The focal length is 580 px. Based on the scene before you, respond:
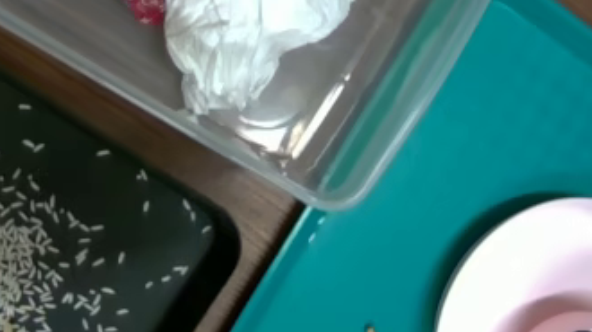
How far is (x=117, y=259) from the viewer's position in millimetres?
334

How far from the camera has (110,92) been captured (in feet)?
1.070

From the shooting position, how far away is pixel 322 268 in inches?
14.31

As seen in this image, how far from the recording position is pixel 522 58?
0.381 meters

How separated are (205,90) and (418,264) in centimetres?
17.9

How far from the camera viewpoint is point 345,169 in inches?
13.15

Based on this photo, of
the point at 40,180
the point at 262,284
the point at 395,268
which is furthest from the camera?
the point at 395,268

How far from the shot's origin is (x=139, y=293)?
33.9 centimetres

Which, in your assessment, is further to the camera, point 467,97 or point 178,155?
point 467,97

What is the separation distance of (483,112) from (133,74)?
22.0cm

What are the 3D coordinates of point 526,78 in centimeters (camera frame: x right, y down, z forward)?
(15.1, -5.8, 38.3)

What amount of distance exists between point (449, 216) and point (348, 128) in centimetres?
9.1

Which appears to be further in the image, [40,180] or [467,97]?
[467,97]

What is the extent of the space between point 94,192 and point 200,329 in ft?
0.335

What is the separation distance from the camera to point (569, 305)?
39.2cm

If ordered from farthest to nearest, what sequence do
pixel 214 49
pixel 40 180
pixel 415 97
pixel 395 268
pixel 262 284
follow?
pixel 395 268
pixel 262 284
pixel 40 180
pixel 214 49
pixel 415 97

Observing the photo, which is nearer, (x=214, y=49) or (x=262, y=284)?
(x=214, y=49)

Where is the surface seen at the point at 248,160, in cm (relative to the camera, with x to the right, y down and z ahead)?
(-2.7, -0.3, 32.7)

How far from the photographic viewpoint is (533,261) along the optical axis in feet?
1.268

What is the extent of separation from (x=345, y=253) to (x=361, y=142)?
2.94 inches

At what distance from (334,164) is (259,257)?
73 mm

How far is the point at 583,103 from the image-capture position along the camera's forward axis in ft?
1.291

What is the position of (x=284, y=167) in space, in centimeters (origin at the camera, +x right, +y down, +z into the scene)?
(-0.7, 0.1, 35.1)
